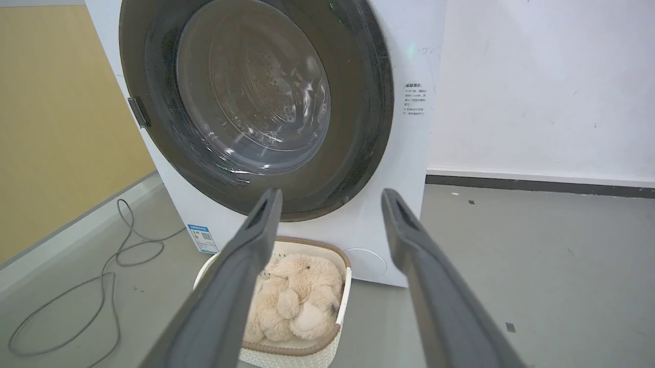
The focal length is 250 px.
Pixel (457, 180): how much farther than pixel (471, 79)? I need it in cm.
18

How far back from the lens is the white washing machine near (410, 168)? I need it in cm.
43

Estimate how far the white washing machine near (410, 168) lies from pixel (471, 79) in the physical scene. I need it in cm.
56

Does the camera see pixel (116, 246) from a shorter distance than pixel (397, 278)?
No.

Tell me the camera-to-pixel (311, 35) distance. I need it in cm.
35

